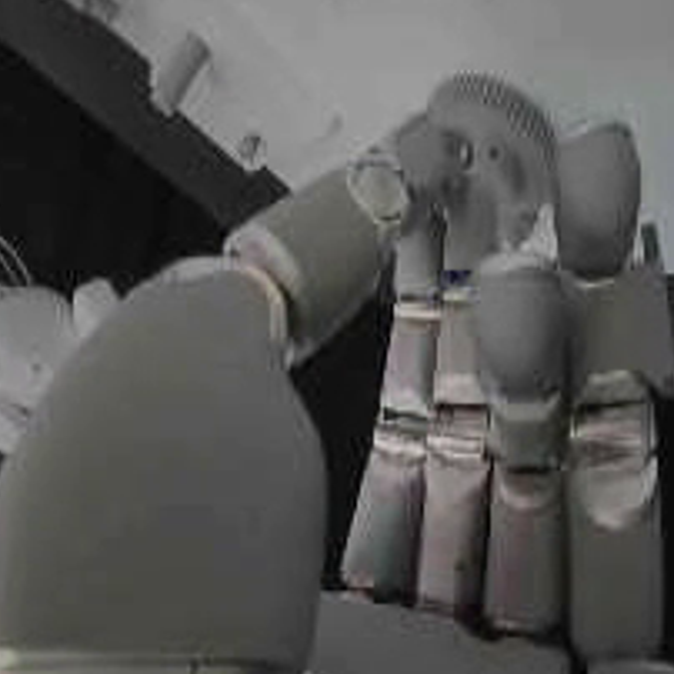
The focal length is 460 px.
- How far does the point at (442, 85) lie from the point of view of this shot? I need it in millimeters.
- 169 mm
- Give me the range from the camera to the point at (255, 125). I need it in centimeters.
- 28.1 cm
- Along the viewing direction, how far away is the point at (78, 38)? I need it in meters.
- 0.362 m
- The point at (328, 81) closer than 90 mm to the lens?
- no
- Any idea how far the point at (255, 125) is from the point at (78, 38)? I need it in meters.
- 0.252 m
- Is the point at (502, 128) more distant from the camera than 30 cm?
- no
